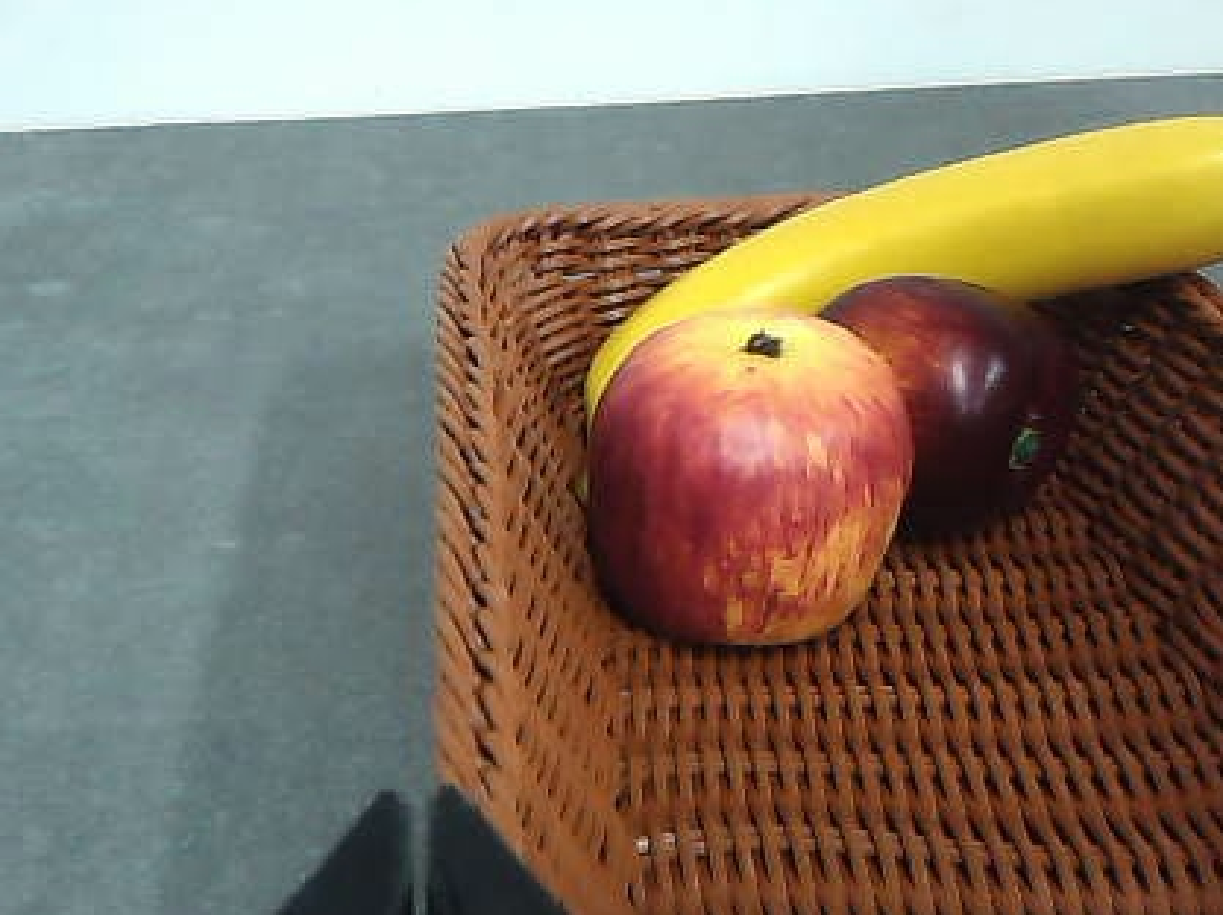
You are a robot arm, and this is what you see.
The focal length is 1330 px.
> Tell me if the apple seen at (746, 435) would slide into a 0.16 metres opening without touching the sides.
yep
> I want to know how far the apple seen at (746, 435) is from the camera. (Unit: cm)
~27.2 centimetres
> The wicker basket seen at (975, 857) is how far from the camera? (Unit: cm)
~25.7 centimetres
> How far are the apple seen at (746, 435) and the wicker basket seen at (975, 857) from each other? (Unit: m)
~0.093 metres
